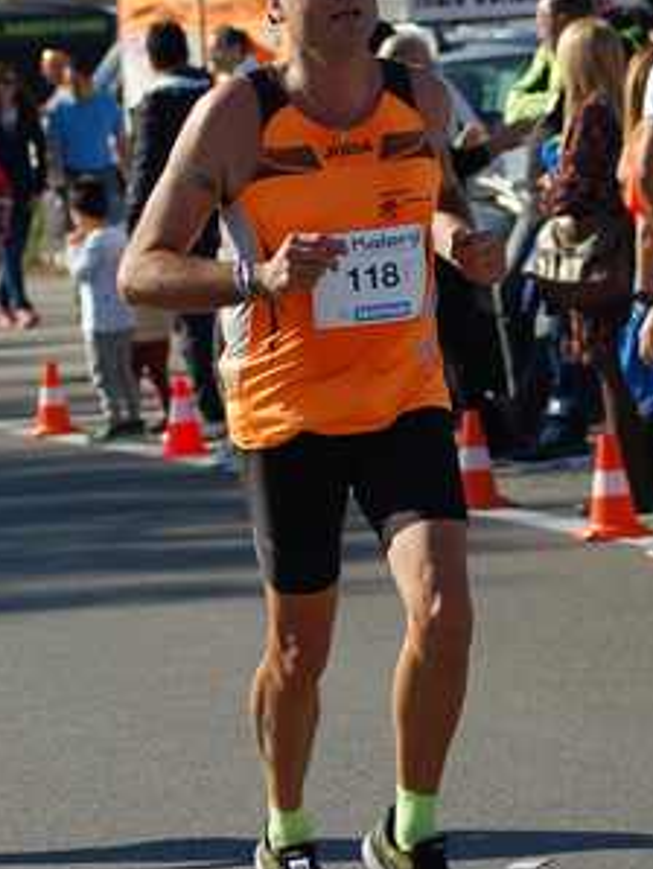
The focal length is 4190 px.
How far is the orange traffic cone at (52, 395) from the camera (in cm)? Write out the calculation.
Edge pixels: (46, 361), (67, 437)
Real size ≈ 38.9 cm
Size in pixels = √((67 - 46)² + (437 - 361)²) = 79 px
Distance = focal length · real size / size in pixels = 4190 · 38.9 / 79 = 2063.2 cm
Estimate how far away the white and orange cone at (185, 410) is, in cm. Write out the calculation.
Edge pixels: (183, 373), (183, 460)
Real size ≈ 39.2 cm
Size in pixels = 460 - 373 = 87 px
Distance = focal length · real size / size in pixels = 4190 · 39.2 / 87 = 1887.9 cm
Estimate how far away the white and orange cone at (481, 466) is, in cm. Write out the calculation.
Edge pixels: (462, 411), (490, 510)
Real size ≈ 39.0 cm
Size in pixels = √((490 - 462)² + (510 - 411)²) = 103 px
Distance = focal length · real size / size in pixels = 4190 · 39.0 / 103 = 1586.5 cm
